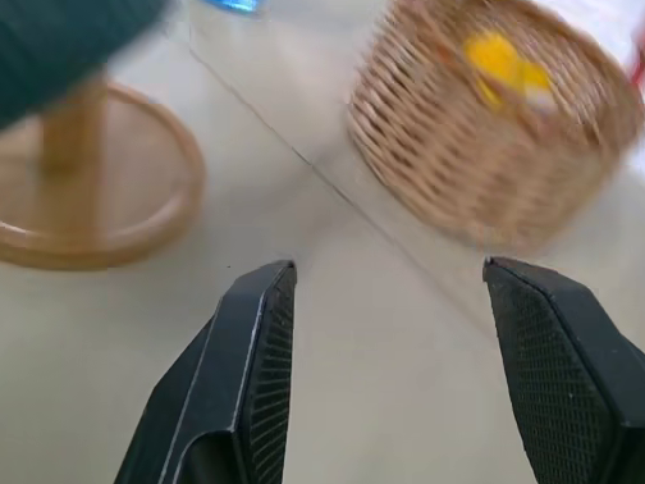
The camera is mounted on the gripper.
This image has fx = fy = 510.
Input: Where along the depth axis is pixel (165, 400), counting from the camera?
Output: 6.3 cm.
Input: Estimate how far from the lens pixel (511, 325) is.
Output: 8.7 cm.
Input: Say how far pixel (90, 247) is from pixel (513, 199).
Output: 25.5 cm.
Input: Pixel (278, 383) is how far from the camera?
Output: 7.5 cm.
Input: How far is pixel (278, 383) from pixel (511, 325)?
Output: 4.2 cm.
Input: What's the camera's distance to pixel (489, 182)?
Output: 31.4 cm.
